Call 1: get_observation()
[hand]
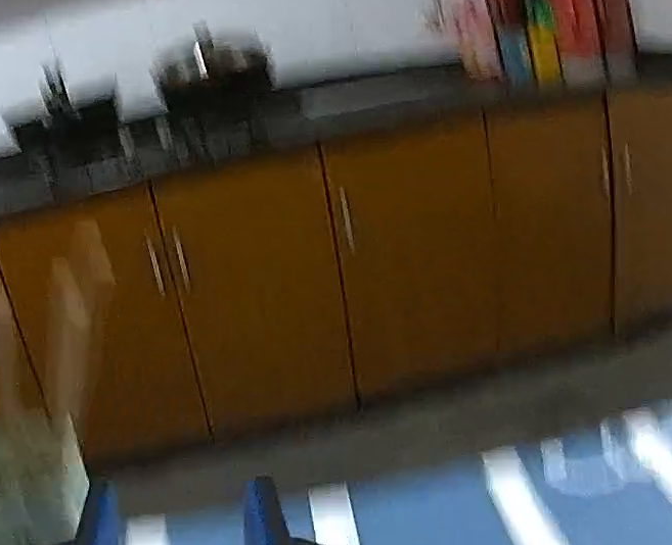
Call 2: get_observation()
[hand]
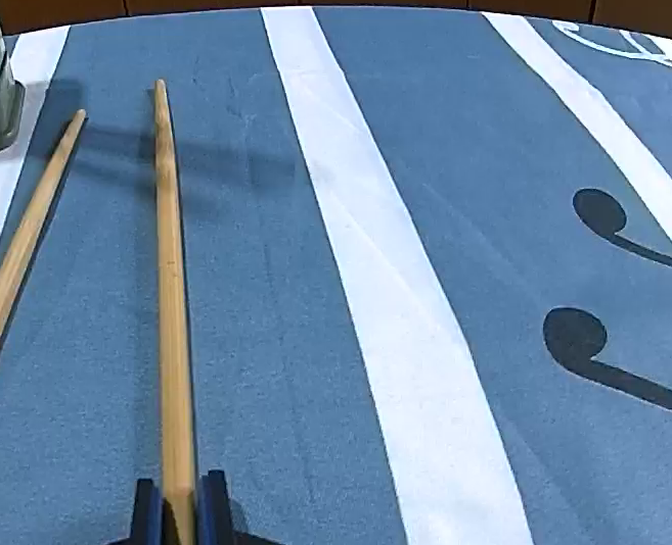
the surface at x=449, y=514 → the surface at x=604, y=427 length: 5 cm
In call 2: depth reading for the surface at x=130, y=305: 17 cm
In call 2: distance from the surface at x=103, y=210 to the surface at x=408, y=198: 10 cm
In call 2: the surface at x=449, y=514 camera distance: 13 cm
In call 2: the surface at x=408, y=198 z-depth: 21 cm
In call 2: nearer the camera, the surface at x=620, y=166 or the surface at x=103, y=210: the surface at x=103, y=210
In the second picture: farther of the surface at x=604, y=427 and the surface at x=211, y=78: the surface at x=211, y=78
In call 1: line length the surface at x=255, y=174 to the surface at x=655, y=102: 116 cm
